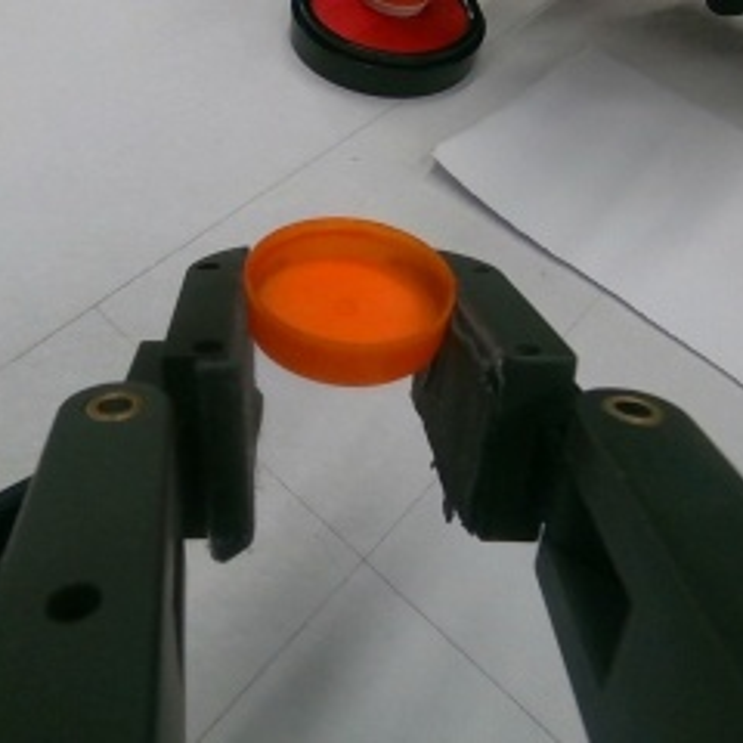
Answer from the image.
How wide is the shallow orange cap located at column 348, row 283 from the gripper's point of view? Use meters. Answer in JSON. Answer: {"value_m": 0.031}
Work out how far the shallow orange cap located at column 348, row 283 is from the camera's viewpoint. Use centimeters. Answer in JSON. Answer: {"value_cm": 10.9}
